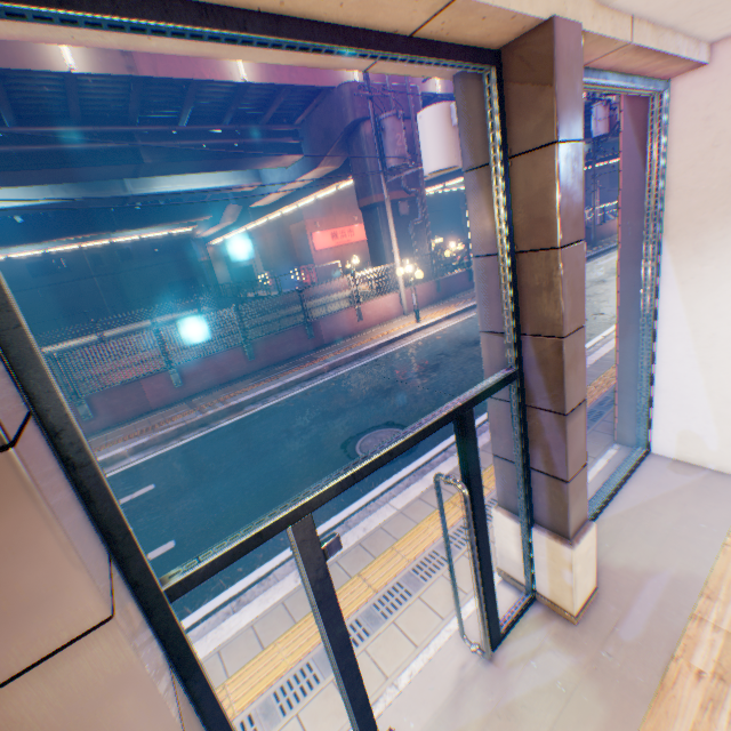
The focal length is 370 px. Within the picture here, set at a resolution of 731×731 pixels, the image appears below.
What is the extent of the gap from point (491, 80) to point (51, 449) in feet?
8.95

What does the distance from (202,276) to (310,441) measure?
5144 centimetres

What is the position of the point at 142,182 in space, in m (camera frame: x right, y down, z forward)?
(-11.41, -9.37, 18.67)

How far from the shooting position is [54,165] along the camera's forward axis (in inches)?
500

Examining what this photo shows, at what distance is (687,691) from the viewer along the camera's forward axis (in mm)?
2578

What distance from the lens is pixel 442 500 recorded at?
8.38 feet

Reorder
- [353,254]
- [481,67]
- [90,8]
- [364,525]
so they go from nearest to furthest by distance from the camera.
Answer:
[90,8], [481,67], [364,525], [353,254]

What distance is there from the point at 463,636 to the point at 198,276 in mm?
54999

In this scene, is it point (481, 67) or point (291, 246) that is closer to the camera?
point (481, 67)

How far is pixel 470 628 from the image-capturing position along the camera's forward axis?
326 cm

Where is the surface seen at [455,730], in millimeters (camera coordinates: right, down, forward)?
(645, 2627, 2631)

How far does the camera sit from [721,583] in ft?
10.5

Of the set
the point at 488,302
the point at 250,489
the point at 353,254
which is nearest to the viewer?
the point at 488,302

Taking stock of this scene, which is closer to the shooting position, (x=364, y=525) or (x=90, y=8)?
(x=90, y=8)

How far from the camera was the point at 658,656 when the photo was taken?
280 cm

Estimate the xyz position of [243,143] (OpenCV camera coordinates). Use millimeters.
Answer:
(-5286, -9654, 15883)

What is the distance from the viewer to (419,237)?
1766 cm

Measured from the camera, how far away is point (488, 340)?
9.35ft

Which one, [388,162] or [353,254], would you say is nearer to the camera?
[388,162]

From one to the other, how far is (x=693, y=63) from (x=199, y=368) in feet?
37.9

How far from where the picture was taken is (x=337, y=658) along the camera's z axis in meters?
2.00

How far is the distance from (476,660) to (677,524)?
258 centimetres

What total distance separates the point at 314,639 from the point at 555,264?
150 inches
